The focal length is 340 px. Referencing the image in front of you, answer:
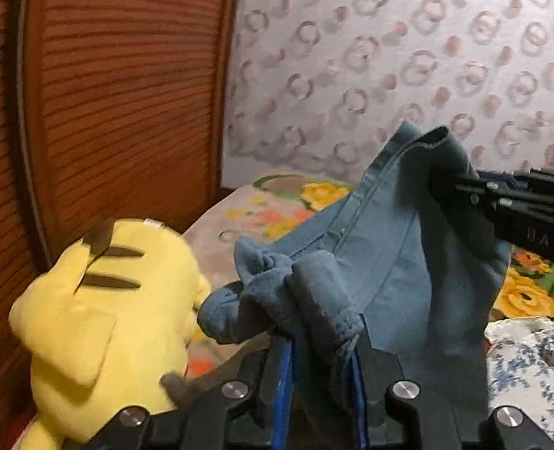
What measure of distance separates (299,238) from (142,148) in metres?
0.657

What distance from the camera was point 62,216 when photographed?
52.0cm

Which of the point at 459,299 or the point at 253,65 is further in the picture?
the point at 253,65

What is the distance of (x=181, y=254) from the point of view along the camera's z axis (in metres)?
0.559

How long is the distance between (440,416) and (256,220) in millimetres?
940

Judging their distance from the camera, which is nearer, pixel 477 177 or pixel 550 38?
pixel 477 177

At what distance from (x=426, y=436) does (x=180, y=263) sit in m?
0.527

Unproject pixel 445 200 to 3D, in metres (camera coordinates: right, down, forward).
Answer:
(0.104, -0.016, 0.193)

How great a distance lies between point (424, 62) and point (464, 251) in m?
1.810

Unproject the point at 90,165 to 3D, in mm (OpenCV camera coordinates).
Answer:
(-356, -114, 570)

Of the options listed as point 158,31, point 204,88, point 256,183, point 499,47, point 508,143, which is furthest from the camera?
point 508,143

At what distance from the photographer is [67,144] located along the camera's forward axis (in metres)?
0.498

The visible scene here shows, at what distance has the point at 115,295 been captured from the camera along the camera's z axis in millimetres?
413

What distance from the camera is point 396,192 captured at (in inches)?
7.66

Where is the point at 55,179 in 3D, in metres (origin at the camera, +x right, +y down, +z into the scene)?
(-0.380, -0.079, 0.488)

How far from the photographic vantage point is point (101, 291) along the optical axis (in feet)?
1.339

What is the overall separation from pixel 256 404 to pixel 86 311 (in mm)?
347

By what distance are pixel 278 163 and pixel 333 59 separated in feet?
2.358

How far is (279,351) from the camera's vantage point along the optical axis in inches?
3.73

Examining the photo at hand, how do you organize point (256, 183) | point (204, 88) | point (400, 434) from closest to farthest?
point (400, 434)
point (204, 88)
point (256, 183)

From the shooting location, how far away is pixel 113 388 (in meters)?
0.311

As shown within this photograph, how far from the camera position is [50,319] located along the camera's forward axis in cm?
30.9

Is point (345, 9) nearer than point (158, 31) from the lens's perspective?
No
